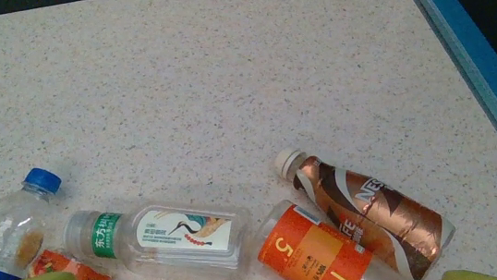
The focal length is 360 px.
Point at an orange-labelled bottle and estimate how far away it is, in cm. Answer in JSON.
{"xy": [343, 272], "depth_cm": 27.0}
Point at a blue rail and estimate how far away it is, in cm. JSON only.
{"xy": [472, 50], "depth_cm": 47.4}
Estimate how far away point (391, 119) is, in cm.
40.3
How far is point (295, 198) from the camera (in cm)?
36.4
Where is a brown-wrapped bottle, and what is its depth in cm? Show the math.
Location: (370, 212)
Edge pixels: (286, 150), (438, 257)
Size in the image = √((438 - 286)² + (257 - 150)²) = 186 px
True size ≈ 15.8 cm
Depth = focal length × true size / size in the image = 360 × 15.8 / 186 = 30.6 cm
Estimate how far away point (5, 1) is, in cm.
52.3
